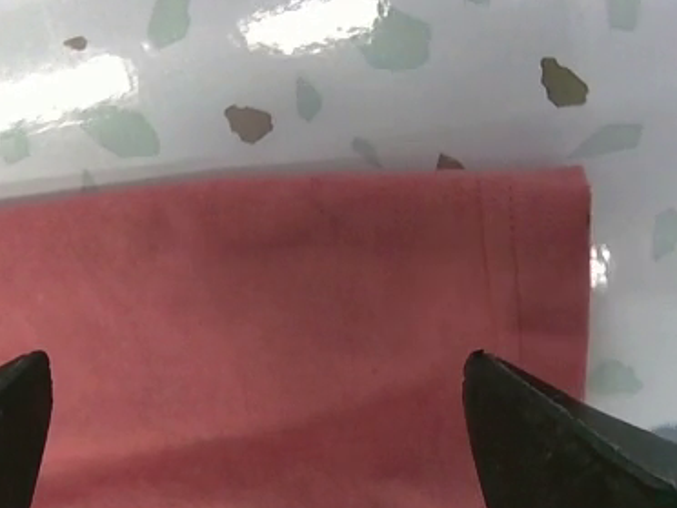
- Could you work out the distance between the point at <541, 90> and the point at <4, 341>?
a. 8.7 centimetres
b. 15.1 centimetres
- b
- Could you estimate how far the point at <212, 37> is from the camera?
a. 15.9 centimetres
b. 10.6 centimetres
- a
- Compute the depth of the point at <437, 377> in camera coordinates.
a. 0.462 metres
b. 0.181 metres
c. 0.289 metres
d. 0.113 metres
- b
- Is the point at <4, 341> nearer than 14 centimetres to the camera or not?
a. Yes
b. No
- b
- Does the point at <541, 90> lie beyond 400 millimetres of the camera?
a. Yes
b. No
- b
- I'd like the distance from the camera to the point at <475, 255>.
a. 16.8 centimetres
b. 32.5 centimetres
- a
